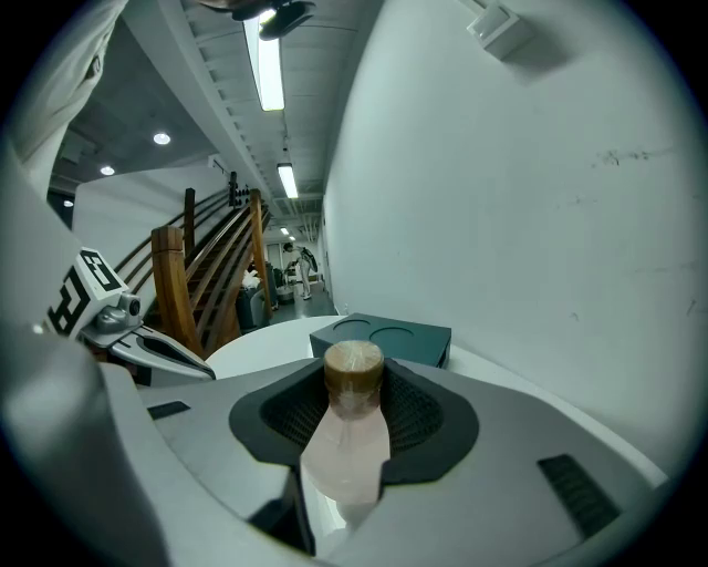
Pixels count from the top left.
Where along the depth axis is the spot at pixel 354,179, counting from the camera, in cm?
108.4 cm.

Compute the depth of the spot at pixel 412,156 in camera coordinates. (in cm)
43.4 cm.

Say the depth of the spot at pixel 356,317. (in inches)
15.6 in.

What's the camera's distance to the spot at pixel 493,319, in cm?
25.6 cm.

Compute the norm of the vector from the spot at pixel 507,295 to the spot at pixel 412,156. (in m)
0.460 m.

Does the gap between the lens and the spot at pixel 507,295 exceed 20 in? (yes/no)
No.

